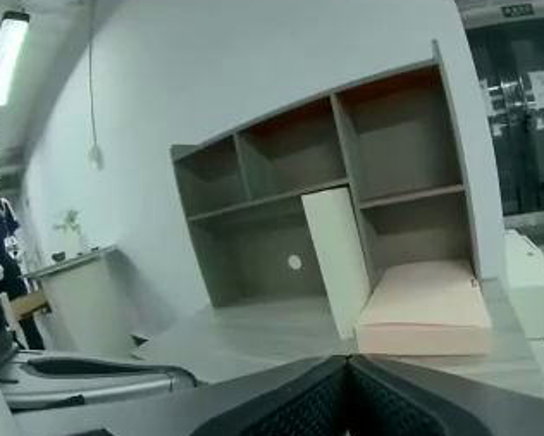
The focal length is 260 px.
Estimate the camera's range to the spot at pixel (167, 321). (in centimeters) 143.3 centimeters
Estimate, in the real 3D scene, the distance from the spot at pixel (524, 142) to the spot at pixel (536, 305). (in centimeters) 265.5 centimeters
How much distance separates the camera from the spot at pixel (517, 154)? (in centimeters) 209.3 centimeters
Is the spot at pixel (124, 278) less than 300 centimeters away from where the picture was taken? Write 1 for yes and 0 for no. 1
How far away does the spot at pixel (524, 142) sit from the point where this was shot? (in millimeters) 2014 millimeters
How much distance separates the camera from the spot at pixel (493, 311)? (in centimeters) 39.6 centimeters
